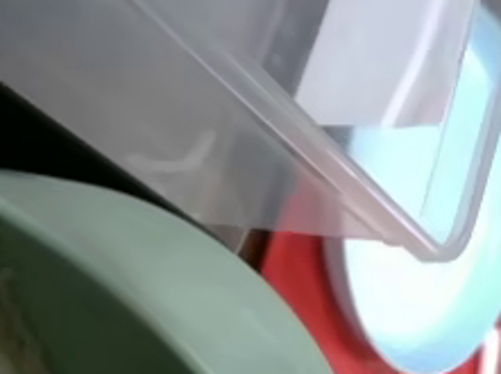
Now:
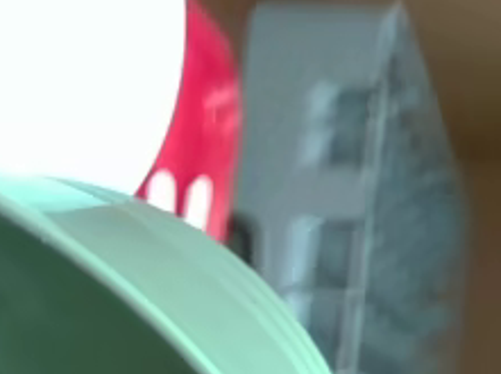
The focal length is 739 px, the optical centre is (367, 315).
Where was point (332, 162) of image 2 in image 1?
out of view
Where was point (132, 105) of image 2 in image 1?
[487, 271]
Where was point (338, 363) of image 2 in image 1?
out of view
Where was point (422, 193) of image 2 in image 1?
out of view
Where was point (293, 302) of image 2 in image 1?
out of view
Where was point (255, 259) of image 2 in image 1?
out of view
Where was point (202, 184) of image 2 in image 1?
out of view
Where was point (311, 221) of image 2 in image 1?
out of view
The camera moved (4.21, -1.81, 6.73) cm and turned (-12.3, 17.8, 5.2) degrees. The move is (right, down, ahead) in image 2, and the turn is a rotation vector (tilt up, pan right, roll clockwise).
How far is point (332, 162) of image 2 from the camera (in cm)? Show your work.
In image 1: out of view, so can't triangulate
Depth ≈ 49.2 cm
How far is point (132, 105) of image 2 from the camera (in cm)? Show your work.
In image 1: (487, 271)
Lens distortion: small
Without the rotation = (487, 271) rotated by (12.3, -17.8, -5.2) degrees = (243, 106)
Shift in x = 243 - 132 = 111 px
Pixels from centre = 243 - 367 = -124 px
Depth = (focal length * move right - pixels from centre * move ahead) / shift = (739 * 4.21 - (-124) * 6.73) / 111 = (3111.19 - (-834.52)) / 111 = 3945.71 / 111 = 35.5 cm
